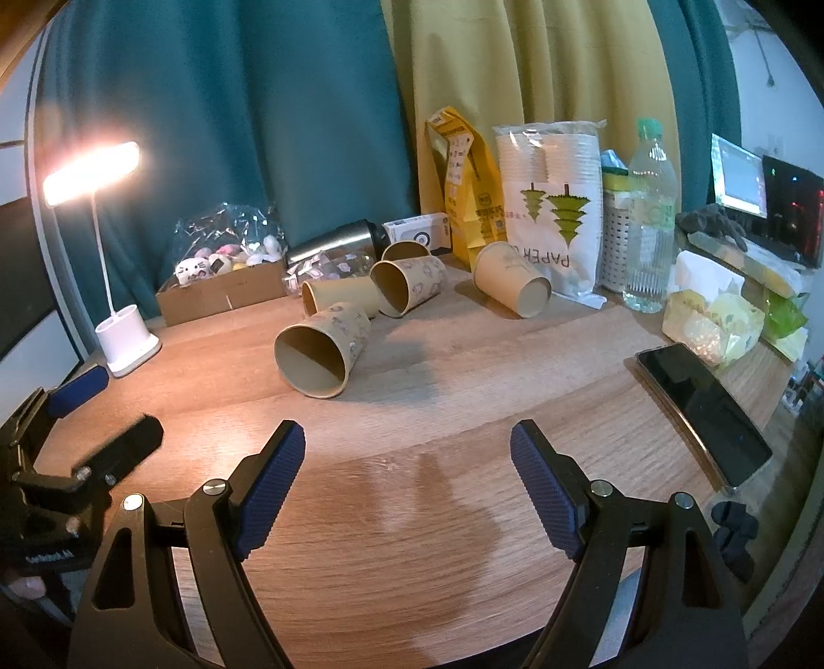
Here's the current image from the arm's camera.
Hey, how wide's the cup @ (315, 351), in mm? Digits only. 91
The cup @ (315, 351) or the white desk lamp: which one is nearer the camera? cup
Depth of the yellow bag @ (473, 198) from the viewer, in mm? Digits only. 442
